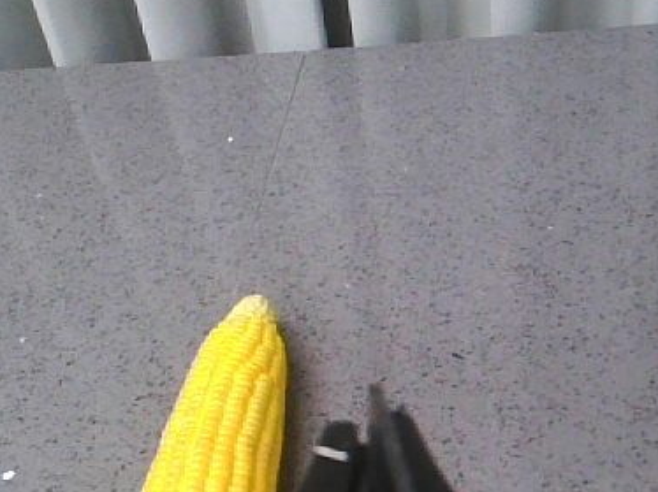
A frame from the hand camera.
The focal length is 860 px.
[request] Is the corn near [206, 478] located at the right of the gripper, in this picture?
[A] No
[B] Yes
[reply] A
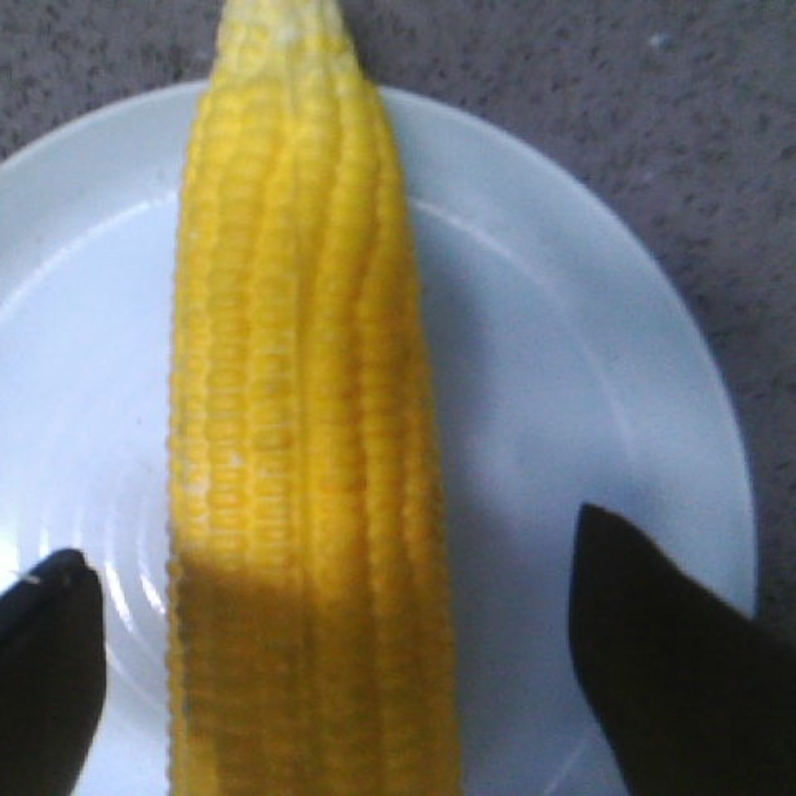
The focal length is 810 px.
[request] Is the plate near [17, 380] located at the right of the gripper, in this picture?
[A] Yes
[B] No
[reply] B
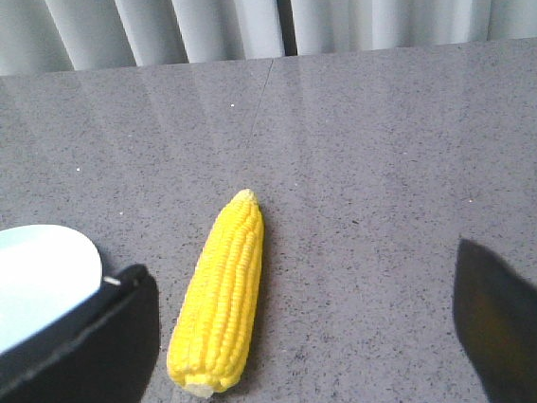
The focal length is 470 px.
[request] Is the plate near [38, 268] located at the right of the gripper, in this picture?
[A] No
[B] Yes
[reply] A
